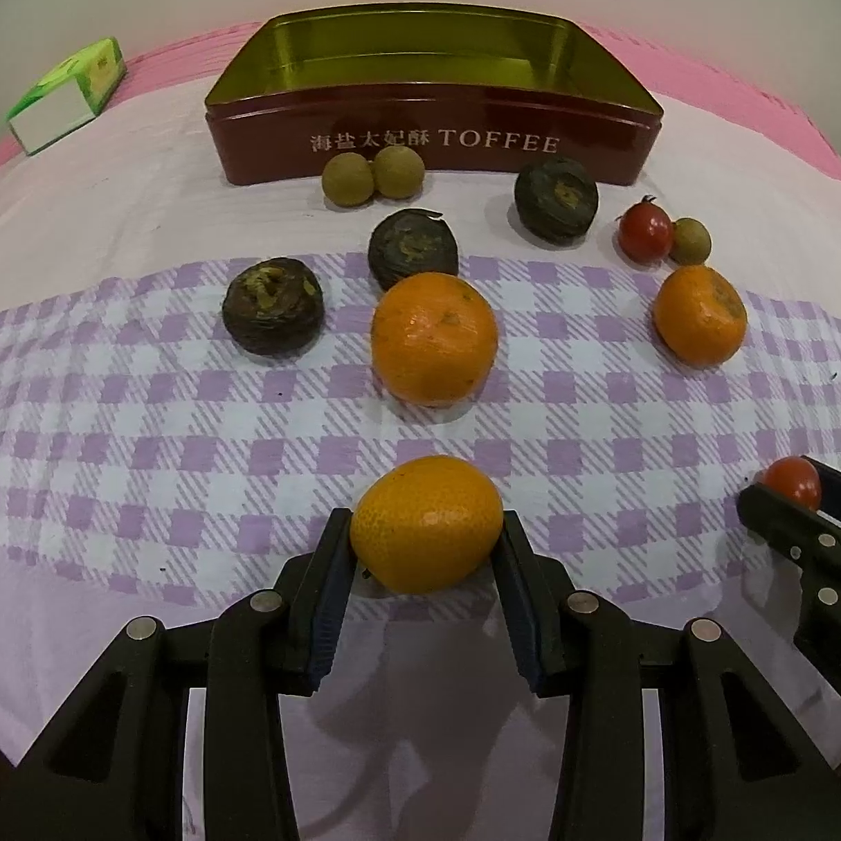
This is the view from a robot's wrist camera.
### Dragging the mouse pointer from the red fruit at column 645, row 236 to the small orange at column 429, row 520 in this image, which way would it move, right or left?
left

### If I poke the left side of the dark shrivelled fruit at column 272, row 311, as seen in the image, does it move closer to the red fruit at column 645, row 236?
yes

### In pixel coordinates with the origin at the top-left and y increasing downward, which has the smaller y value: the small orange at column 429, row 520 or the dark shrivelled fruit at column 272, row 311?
the dark shrivelled fruit

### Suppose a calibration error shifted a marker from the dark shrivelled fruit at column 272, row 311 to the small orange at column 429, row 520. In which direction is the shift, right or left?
right

